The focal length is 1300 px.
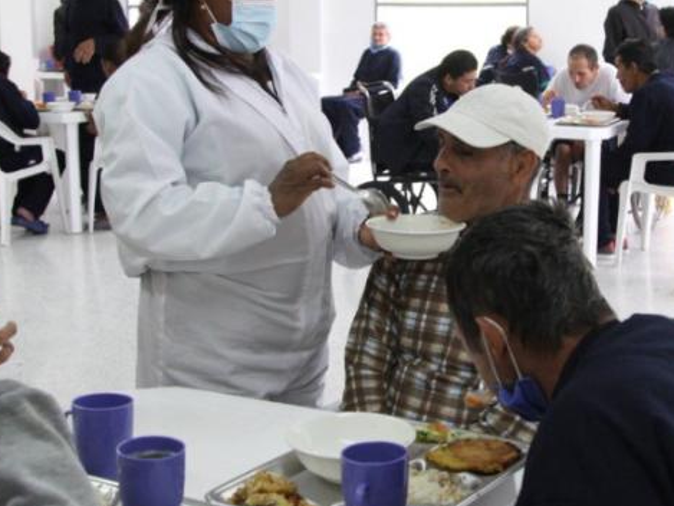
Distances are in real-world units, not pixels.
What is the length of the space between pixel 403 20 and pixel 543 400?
1000cm

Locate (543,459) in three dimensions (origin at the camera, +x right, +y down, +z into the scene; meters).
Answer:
(0.19, 0.19, 1.23)

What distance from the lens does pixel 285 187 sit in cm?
210

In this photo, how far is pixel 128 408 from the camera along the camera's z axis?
1617 millimetres

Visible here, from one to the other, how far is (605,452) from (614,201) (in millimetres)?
5948

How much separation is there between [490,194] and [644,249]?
4.81m

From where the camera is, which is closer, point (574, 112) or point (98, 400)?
point (98, 400)

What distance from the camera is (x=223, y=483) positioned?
1.57 metres

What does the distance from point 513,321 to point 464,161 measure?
99 cm

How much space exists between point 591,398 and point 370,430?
1.66ft

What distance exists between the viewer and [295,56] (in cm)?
1096

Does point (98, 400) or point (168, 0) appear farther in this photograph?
point (168, 0)

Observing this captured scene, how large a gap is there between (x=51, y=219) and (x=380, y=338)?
617 centimetres

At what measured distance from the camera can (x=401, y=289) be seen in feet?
7.43

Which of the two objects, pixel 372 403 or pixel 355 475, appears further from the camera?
pixel 372 403

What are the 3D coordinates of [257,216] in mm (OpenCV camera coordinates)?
(-126, -58, 2064)

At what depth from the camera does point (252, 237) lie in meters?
2.07

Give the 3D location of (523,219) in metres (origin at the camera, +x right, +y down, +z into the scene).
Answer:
(0.21, -0.04, 1.46)

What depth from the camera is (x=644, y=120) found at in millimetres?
6333

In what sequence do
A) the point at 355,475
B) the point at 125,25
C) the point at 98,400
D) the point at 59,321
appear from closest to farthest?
the point at 355,475, the point at 98,400, the point at 59,321, the point at 125,25

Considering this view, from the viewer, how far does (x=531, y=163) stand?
2404mm

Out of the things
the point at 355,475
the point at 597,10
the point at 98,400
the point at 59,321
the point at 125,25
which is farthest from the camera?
the point at 597,10

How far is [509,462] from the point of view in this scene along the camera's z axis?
5.30ft
